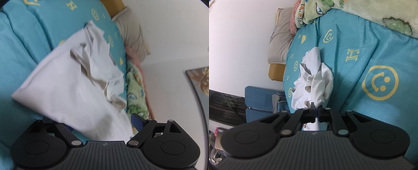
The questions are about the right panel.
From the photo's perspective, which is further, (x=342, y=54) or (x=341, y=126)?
(x=342, y=54)

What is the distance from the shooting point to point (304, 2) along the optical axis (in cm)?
47.0

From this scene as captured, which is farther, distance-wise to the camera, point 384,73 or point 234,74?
point 234,74

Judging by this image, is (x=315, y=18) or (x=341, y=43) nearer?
(x=341, y=43)

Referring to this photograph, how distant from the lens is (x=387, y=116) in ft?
0.433

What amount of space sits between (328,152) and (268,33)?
1.284m

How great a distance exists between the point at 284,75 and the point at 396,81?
3.264 feet

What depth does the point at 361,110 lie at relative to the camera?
0.607 ft

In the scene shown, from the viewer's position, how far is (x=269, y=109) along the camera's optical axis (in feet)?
4.512

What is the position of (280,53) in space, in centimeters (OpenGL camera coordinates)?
(-36.0, 29.3, -94.4)

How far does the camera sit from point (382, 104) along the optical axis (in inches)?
5.74

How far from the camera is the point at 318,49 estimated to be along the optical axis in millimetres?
375

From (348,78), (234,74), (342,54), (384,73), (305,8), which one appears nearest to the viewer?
(384,73)

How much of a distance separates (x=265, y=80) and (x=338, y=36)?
1.218 m

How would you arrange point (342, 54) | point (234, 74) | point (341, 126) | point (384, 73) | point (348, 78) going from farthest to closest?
point (234, 74) > point (342, 54) > point (348, 78) > point (384, 73) > point (341, 126)

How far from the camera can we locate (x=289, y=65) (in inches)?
33.07

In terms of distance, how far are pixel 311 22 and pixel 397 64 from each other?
58.8 centimetres

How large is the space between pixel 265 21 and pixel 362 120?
4.303ft

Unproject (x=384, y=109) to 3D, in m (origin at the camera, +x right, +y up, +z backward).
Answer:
(0.127, -0.051, -0.141)

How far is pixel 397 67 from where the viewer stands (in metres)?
0.133

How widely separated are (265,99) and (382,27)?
1.507 metres

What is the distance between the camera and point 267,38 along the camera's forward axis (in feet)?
3.343

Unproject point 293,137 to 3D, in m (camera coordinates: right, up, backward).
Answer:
(-0.013, -0.034, -0.051)
